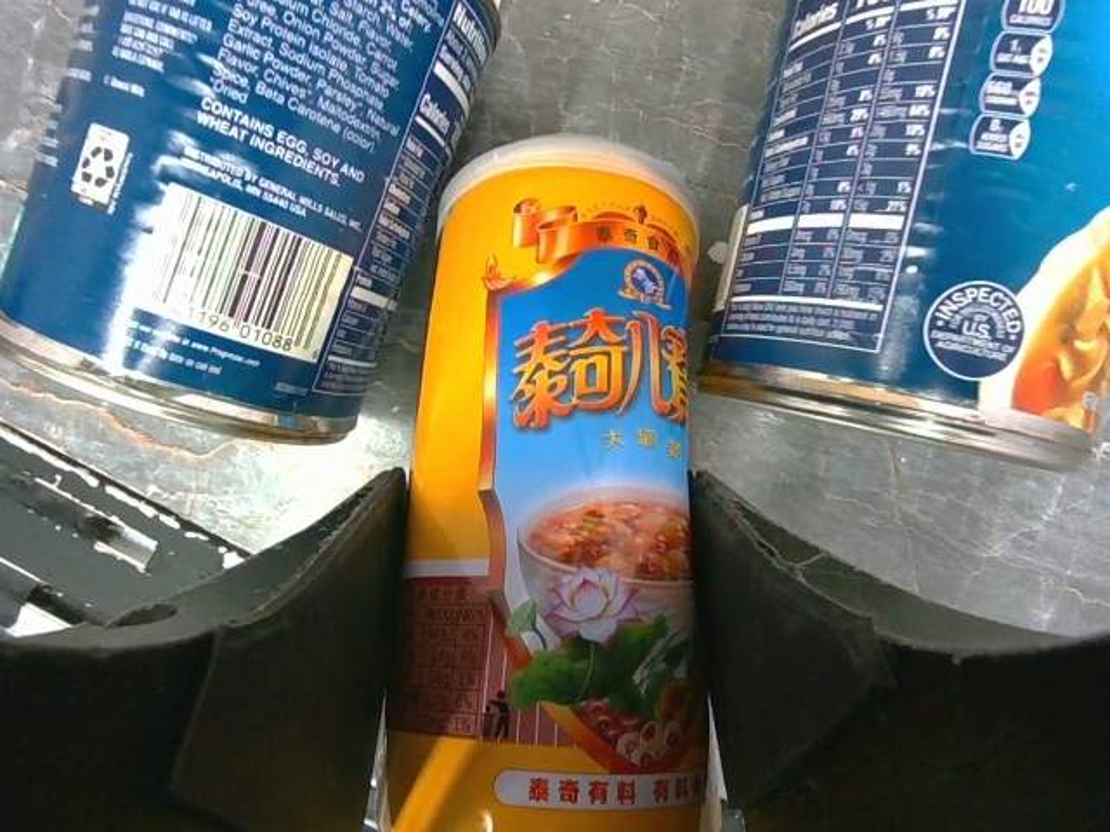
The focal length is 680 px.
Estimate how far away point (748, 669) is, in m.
0.102
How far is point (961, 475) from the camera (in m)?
0.201
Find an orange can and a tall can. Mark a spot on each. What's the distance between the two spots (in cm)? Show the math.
Orange can: at (548, 694), depth ≈ 10.6 cm
Tall can: at (245, 156), depth ≈ 12.9 cm
Difference across the image ≈ 11.0 cm
Depth difference = 12.9 - 10.6 = 2.3 cm
Total distance = sqrt(difference across the image^2 + depth difference^2) = sqrt(11.0^2 + 2.3^2) = 11.2 cm
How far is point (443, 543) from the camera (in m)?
0.120
